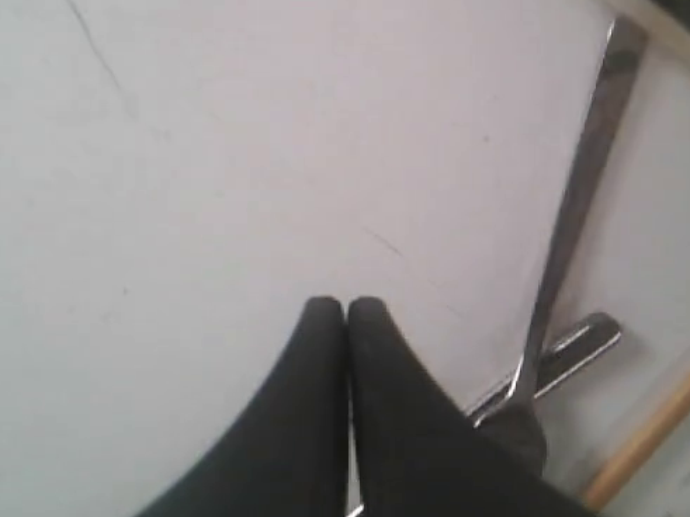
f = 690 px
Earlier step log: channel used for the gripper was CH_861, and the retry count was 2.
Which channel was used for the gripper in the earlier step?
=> The gripper used channel CH_861.
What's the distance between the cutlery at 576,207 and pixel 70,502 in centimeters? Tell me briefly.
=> The actual distance between the cutlery at 576,207 and pixel 70,502 is close to 16.6 cm.
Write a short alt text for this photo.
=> Gripper above utensils on a pale surface
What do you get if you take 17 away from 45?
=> Taking 17 away from 45 leaves 28.
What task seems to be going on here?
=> Possibly picking up utensils
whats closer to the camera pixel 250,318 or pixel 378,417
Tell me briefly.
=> Of pixel 250,318 and pixel 378,417, the shallower in depth is pixel 378,417.
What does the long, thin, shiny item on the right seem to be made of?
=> Metal
